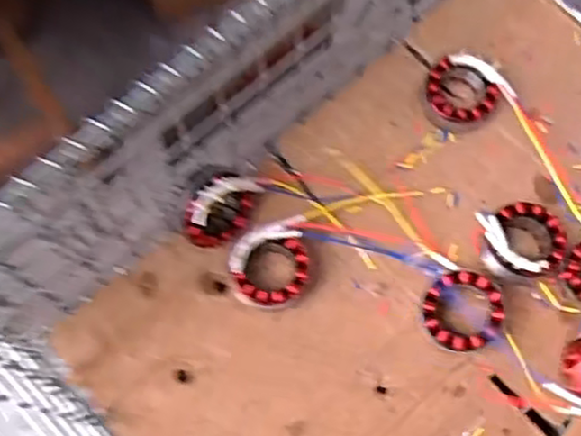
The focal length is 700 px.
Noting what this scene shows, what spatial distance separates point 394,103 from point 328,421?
374mm

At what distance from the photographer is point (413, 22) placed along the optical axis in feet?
2.840

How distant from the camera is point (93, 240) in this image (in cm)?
74.3

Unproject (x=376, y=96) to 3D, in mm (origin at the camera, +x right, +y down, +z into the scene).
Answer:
(100, -141, 837)

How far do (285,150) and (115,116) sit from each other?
10.72 inches

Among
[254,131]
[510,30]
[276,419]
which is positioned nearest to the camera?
[276,419]

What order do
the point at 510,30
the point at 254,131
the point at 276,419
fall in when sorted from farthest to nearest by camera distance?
the point at 510,30, the point at 254,131, the point at 276,419

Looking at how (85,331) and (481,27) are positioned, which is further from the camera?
(481,27)

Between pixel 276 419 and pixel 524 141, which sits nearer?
pixel 276 419

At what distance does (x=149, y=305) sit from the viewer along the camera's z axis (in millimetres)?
746

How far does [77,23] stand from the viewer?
1.002 m

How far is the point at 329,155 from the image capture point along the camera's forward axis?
0.809m

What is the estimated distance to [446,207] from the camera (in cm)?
80.2

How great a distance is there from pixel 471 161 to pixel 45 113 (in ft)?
1.666

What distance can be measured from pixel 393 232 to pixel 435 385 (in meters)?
0.170

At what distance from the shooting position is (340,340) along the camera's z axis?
749 millimetres

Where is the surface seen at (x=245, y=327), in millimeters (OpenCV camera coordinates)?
(-49, 119, 751)

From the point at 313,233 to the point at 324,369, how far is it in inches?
5.77

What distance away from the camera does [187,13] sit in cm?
104.1

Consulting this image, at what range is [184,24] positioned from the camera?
3.526 feet

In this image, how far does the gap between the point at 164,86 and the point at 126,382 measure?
32.3 centimetres

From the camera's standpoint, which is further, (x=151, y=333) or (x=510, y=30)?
(x=510, y=30)

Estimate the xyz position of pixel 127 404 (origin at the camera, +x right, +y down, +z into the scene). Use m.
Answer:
(-0.172, 0.196, 0.721)
